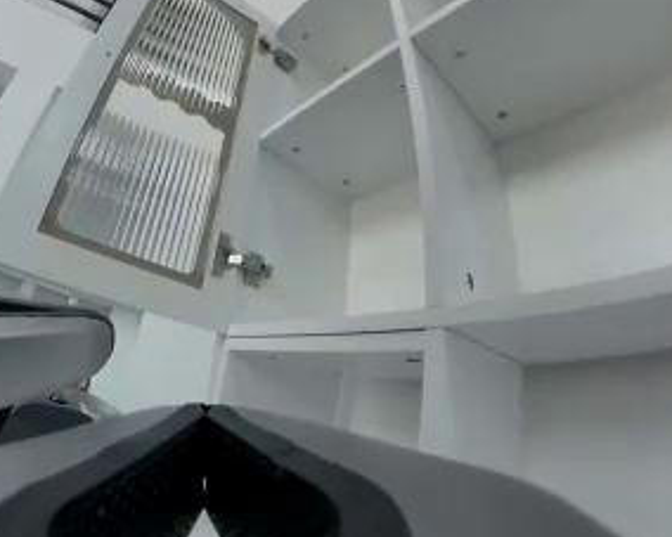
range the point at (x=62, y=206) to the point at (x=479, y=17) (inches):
19.9
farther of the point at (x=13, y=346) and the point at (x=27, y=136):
point at (x=27, y=136)
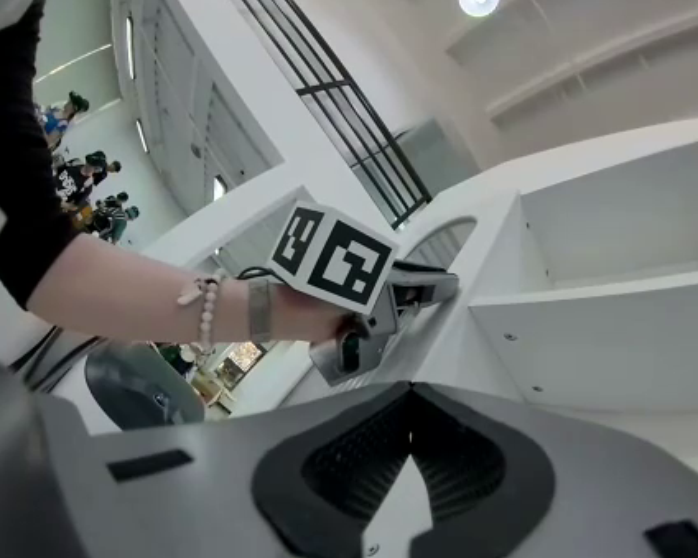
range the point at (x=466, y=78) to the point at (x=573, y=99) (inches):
71.8
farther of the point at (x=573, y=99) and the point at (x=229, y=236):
point at (x=573, y=99)
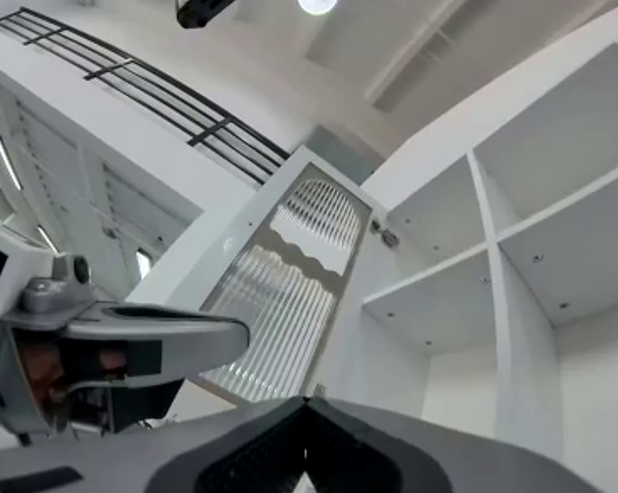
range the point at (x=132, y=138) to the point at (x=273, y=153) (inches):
56.7
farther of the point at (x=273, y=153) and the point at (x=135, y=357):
point at (x=273, y=153)
